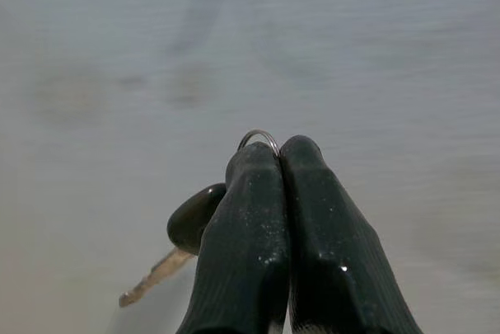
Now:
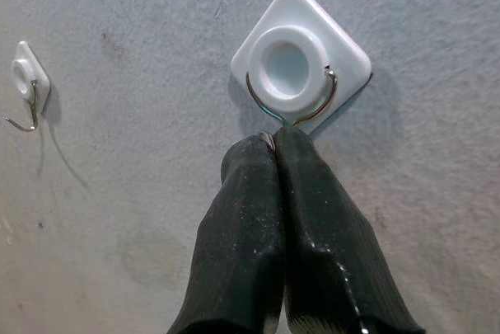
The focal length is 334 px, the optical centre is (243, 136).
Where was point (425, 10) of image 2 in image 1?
out of view
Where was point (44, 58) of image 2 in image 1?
out of view
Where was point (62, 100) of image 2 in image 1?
out of view
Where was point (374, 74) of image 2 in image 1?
out of view
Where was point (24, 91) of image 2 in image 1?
out of view
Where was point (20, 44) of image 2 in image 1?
out of view
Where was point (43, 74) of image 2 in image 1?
out of view
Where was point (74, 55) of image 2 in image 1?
out of view
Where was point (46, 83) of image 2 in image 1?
out of view
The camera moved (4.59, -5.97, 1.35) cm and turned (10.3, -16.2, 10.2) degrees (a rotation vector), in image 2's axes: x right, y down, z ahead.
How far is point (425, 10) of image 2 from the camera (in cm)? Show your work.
Match in image 1: out of view, so can't triangulate
Depth by eye: about 9.1 cm
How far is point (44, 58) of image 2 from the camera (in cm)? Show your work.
Match in image 1: out of view, so can't triangulate
Depth by eye: about 22.8 cm
